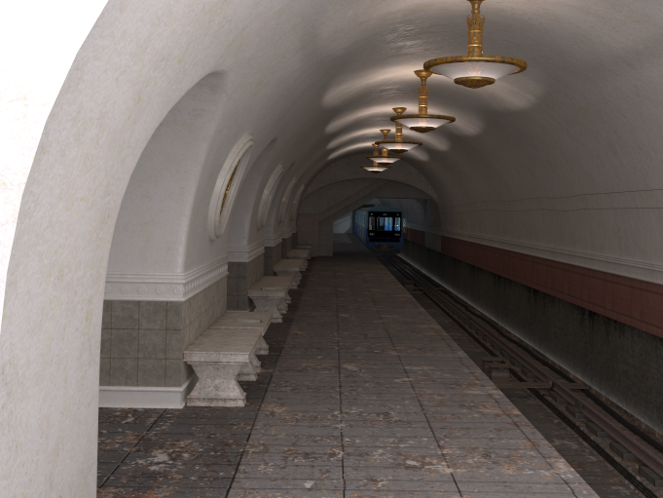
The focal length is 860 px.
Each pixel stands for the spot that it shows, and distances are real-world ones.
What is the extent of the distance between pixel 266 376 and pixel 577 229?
7289mm

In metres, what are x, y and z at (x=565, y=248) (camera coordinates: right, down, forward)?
(4.23, -0.02, 15.56)

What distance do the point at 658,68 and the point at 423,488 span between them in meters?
5.14

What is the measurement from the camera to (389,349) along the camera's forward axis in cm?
1155

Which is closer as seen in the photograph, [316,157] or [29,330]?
[29,330]

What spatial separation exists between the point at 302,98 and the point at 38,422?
305 inches

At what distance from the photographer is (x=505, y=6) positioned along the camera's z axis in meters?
8.84

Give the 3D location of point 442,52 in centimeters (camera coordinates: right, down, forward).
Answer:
(151, -267, 1158)

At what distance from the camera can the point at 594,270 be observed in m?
13.8

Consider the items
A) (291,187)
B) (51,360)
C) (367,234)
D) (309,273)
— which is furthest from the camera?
(367,234)

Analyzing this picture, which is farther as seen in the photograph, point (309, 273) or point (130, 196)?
point (309, 273)

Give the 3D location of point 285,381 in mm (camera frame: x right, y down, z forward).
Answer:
(-485, 1405, 9288)

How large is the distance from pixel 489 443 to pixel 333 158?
2291cm

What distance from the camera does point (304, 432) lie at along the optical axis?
23.6ft

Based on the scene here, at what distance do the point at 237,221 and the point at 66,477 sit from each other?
371 inches

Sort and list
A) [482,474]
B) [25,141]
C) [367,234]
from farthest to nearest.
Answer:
[367,234]
[482,474]
[25,141]

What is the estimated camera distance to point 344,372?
9.85 metres

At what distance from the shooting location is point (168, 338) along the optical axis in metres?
7.96

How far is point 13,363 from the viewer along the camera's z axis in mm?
3773

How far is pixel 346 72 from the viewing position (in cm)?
1155

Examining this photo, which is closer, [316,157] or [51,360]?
[51,360]

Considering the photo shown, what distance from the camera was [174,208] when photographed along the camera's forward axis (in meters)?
7.87

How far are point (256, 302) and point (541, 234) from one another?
251 inches
